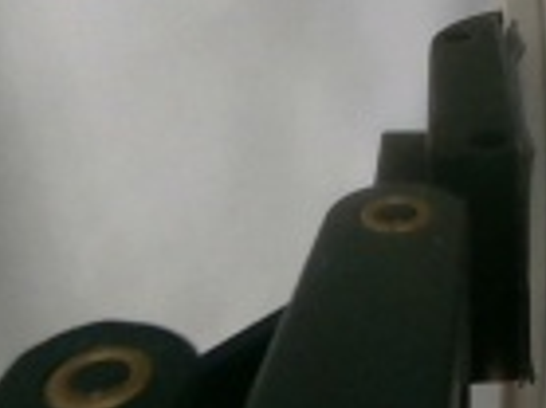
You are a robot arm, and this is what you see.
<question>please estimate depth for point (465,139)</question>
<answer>8.7 centimetres</answer>
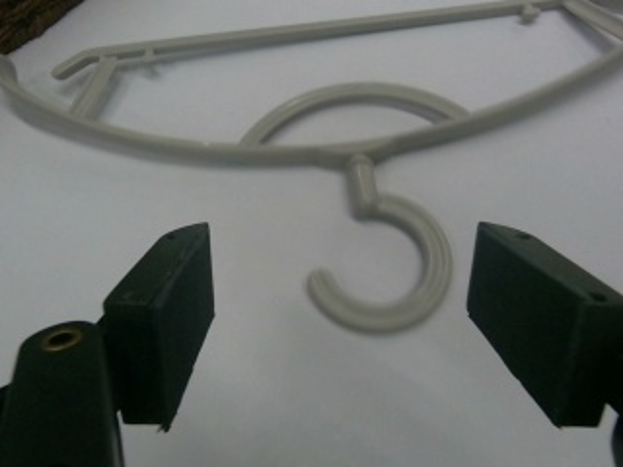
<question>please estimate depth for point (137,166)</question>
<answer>23.1 centimetres</answer>
